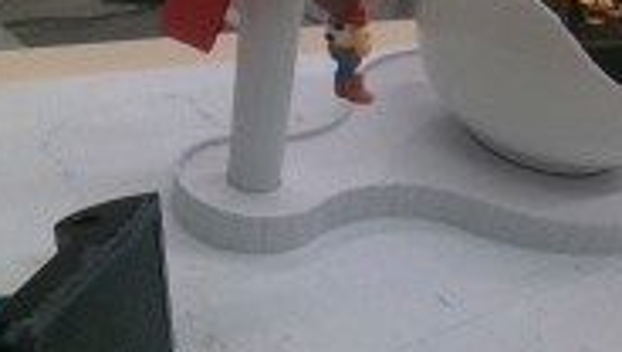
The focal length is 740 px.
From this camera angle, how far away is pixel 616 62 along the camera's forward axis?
0.268 m

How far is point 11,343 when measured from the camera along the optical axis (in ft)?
0.219

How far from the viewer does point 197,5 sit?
8.93 inches

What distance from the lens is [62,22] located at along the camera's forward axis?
6.349 ft

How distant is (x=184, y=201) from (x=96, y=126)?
0.075m

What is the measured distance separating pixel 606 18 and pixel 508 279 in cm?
10.3

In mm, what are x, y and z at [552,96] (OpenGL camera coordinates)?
(92, 30, -274)

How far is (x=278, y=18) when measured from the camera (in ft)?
0.793

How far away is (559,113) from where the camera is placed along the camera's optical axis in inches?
10.93

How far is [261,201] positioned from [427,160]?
3.13 inches

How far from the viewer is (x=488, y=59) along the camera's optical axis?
282 mm

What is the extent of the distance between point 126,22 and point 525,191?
6.040 ft

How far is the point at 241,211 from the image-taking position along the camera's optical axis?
26.0 cm

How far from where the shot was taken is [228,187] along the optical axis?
27.2cm

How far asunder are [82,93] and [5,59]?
58 mm

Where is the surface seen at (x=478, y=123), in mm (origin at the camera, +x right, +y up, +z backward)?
(71, 22, -307)

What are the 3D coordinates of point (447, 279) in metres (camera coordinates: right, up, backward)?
(0.051, -0.038, -0.265)
